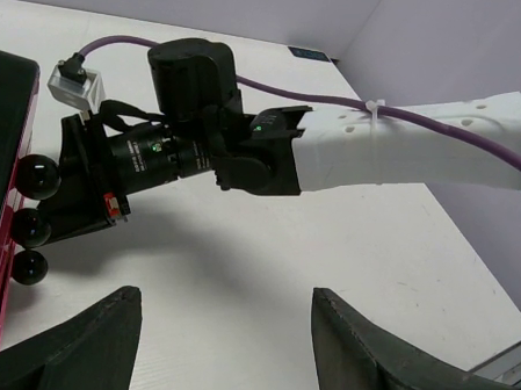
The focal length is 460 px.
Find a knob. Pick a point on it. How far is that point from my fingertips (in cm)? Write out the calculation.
Where the fingertips would meet: pixel (224, 297), depth ≈ 14.9 cm
Knob: pixel (38, 180), depth ≈ 29.4 cm
Ahead = object depth - fingertip depth = 29.4 - 14.9 = 14.5 cm
Right of the fingertips ≈ -12.6 cm
Down from the fingertips ≈ -5.9 cm
Distance = sqrt(ahead^2 + right^2 + down^2) = sqrt(14.5^2 + (-12.6)^2 + (-5.9)^2) = 20.1 cm
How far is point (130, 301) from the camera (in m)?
0.14
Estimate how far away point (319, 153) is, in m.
0.37
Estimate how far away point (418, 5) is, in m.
0.88
